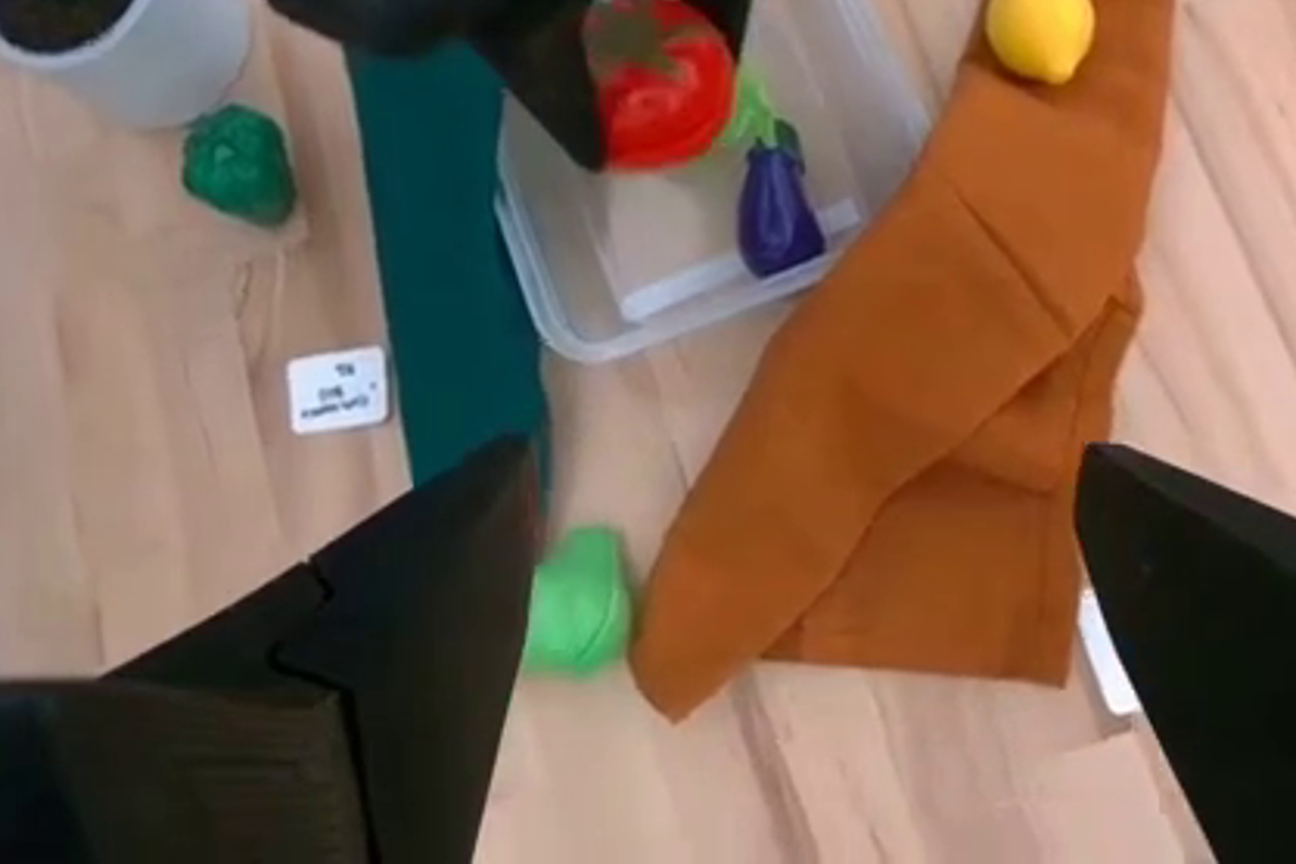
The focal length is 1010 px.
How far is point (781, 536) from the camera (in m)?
0.403
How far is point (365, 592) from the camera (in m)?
0.070
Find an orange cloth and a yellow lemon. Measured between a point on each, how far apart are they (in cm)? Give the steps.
Orange cloth: pixel (961, 337), depth ≈ 38.0 cm
Yellow lemon: pixel (1039, 17), depth ≈ 42.4 cm
Gap in the image plane ≈ 14.2 cm
Depth gap = 42.4 - 38.0 = 4.4 cm
Distance = sqrt(gap in the image plane^2 + depth gap^2) = sqrt(14.2^2 + 4.4^2) = 14.9 cm
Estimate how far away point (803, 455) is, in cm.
39.4
